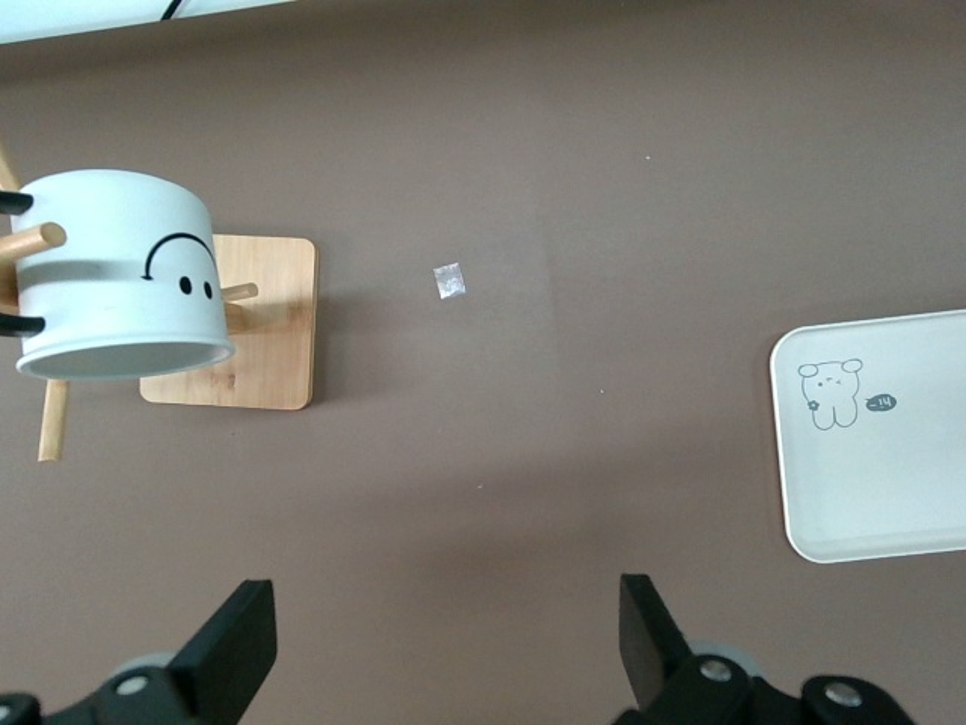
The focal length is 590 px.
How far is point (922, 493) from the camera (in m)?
0.54
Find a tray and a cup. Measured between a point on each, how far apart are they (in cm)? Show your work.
Tray: at (891, 455), depth ~ 53.8 cm
Cup: at (119, 275), depth ~ 26.6 cm
Offset across the image ~ 55.7 cm
Depth offset = 53.8 - 26.6 = 27.2 cm
Total distance = sqrt(offset across the image**2 + depth offset**2) = sqrt(55.7**2 + 27.2**2) = 62.0 cm
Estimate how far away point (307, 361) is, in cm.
54.1
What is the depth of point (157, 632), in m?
0.56
